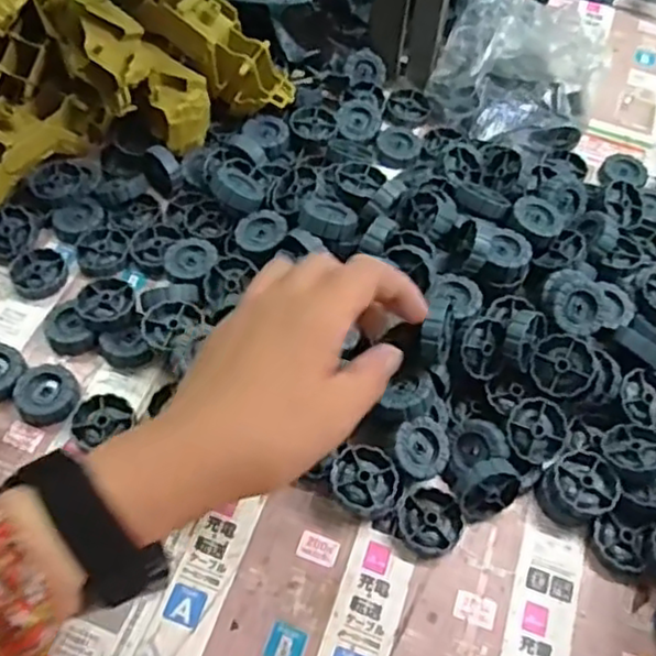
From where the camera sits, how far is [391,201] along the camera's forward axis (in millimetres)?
488

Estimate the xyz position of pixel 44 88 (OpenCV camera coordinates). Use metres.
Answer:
(-0.229, -0.194, 0.587)

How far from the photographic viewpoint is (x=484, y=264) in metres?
0.490

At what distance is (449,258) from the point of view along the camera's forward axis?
505 mm

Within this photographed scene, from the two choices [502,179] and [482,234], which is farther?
[502,179]

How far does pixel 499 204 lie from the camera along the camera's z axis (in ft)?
1.706

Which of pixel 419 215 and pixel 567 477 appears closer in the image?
pixel 567 477

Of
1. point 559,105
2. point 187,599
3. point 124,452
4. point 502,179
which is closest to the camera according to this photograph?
point 124,452

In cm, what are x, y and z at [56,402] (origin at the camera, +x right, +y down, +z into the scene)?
(-17.3, 4.7, 47.0)

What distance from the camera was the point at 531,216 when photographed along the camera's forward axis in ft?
1.697

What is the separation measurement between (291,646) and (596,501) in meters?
0.199

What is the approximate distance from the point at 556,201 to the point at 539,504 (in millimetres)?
220

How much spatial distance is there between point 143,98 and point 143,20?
0.059 metres

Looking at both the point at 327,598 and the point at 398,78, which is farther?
the point at 398,78

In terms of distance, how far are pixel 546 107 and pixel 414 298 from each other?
32.4cm

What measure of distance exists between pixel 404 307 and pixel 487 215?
17.7 centimetres

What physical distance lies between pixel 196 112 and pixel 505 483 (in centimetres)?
35.2

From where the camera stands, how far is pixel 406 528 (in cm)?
44.1

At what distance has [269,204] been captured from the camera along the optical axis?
528 mm

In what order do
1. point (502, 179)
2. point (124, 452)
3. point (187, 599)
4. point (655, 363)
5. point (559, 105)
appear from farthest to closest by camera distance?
point (559, 105) → point (502, 179) → point (655, 363) → point (187, 599) → point (124, 452)

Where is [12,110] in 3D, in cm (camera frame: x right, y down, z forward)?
(-24.2, -16.7, 55.6)

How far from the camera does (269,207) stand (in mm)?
528

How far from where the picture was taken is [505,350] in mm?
465
